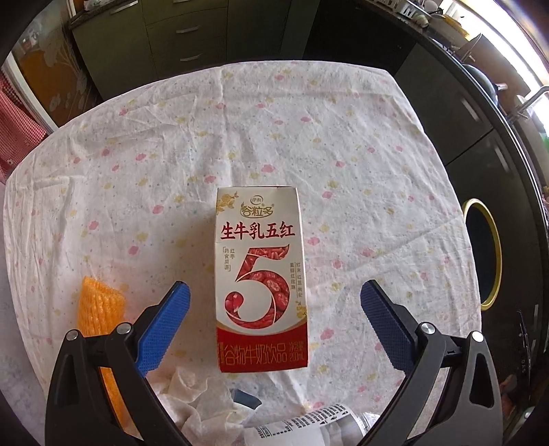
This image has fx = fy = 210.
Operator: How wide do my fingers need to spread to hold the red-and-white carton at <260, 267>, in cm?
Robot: Approximately 5.0 cm.
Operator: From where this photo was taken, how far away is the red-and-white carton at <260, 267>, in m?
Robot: Approximately 0.116 m.
